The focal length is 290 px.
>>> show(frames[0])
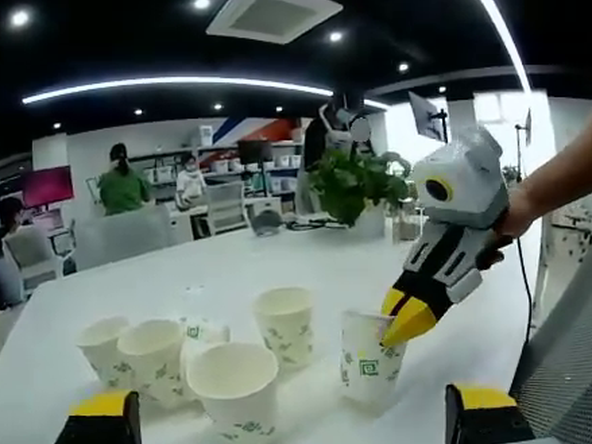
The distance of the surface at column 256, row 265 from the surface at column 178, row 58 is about 369 centimetres.
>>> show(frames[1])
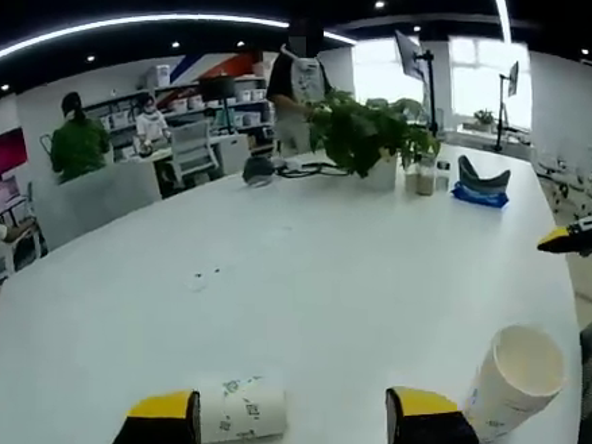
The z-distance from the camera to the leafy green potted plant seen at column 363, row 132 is 70 centimetres.
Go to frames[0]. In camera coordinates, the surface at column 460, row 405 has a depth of 6 centimetres.
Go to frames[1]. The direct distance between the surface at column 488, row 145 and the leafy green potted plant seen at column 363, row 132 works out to 297 centimetres.
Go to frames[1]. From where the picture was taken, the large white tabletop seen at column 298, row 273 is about 47 centimetres away.
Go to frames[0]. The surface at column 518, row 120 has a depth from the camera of 397 centimetres.
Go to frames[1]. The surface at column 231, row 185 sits 105 centimetres from the camera.
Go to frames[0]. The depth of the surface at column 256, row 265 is 76 centimetres.
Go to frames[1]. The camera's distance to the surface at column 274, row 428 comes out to 19 centimetres.
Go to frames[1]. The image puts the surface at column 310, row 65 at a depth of 160 centimetres.
